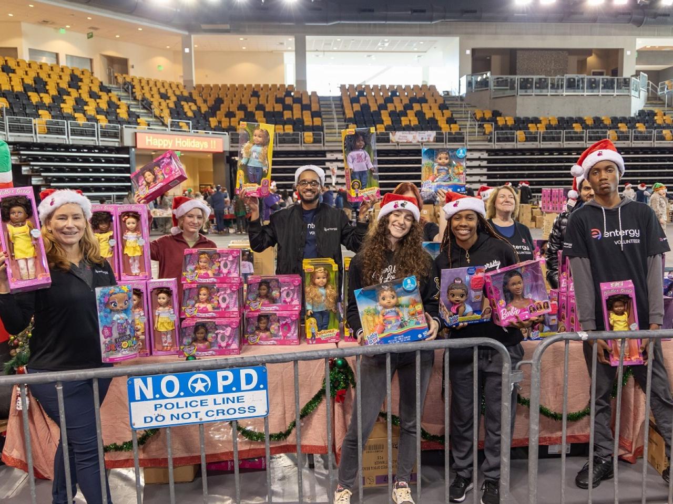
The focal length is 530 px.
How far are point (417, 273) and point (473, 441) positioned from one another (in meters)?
0.82

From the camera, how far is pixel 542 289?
2.38 meters

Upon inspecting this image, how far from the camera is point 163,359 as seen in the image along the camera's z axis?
9.22 ft

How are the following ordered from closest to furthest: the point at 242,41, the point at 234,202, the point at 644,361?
the point at 644,361 → the point at 234,202 → the point at 242,41

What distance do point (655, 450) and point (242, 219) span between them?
12.9 metres

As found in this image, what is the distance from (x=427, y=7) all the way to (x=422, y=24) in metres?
1.98

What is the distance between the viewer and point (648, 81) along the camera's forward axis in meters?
24.1

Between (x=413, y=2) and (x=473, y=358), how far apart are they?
21.4 m

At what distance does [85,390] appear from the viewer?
2203mm

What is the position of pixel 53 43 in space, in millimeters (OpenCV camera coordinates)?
(-10973, -8100, 20422)

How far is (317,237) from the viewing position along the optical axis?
332 centimetres

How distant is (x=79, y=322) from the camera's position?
2227mm

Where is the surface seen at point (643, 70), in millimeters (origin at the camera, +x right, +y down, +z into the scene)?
(15965, -9481, 27422)

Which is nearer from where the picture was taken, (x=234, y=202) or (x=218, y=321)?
(x=218, y=321)

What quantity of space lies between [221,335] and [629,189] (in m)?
14.2

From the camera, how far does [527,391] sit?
9.46 ft

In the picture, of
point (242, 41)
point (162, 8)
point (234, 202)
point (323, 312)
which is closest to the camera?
point (323, 312)

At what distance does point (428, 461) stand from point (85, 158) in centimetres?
1433

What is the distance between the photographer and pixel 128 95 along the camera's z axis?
757 inches

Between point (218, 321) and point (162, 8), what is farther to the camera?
point (162, 8)

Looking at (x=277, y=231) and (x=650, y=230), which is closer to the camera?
(x=650, y=230)

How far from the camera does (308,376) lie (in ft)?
9.29

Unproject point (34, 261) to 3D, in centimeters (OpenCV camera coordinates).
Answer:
(-117, 4, 204)
